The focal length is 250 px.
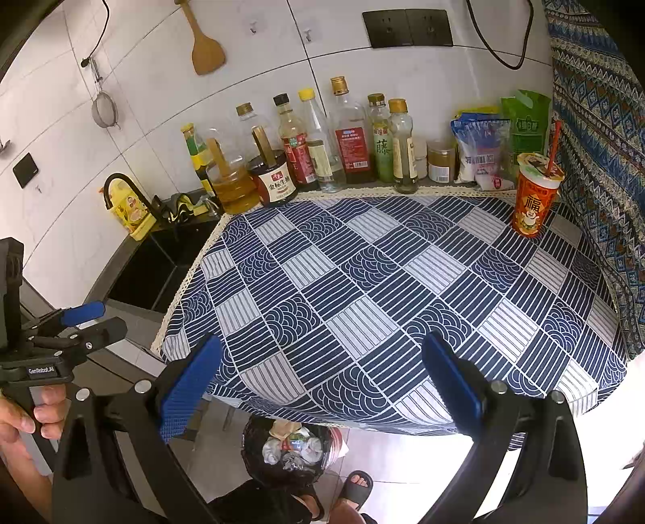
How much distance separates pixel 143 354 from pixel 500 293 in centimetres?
116.2

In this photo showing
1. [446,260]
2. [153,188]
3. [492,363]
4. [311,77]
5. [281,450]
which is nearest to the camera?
[492,363]

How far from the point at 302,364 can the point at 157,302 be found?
0.748 metres

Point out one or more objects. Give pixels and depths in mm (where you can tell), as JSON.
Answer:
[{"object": "spatula", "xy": [206, 44]}, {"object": "matt woven cloth", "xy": [362, 290], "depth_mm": 364}]

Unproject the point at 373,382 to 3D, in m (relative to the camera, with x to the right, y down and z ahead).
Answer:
(0.064, 0.139, 0.272)

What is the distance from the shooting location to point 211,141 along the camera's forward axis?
46.1 centimetres

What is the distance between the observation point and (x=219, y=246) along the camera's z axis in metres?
0.532

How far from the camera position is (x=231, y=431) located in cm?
100.8

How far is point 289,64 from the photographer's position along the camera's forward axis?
40.3 cm

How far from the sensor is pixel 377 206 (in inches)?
18.97

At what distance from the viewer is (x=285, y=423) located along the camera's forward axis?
56.8 centimetres

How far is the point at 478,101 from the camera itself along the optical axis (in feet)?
1.166

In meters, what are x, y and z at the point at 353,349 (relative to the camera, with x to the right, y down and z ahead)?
(0.044, 0.106, 0.308)

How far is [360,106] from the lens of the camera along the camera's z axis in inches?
17.04

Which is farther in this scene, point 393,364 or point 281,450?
point 281,450

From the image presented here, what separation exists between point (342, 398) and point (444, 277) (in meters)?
0.223

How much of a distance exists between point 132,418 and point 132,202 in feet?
3.043

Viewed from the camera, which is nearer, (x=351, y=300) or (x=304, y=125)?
(x=351, y=300)
